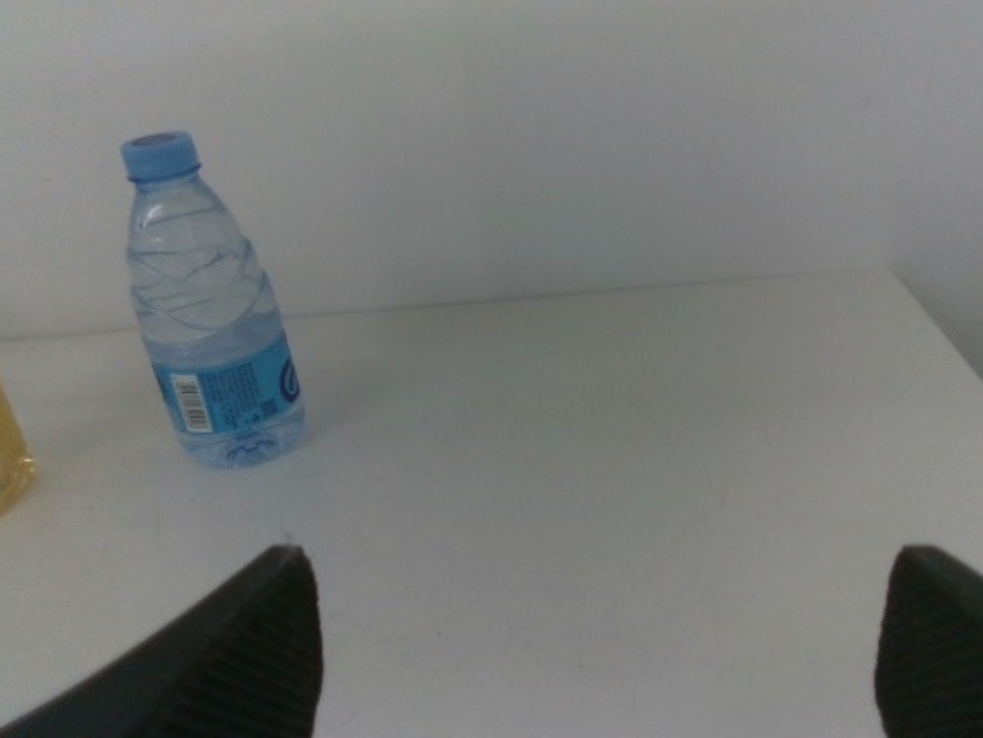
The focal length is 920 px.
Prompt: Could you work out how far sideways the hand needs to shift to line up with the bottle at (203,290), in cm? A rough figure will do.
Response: 17 to the left

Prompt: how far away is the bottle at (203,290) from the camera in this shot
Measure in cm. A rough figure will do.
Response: 44

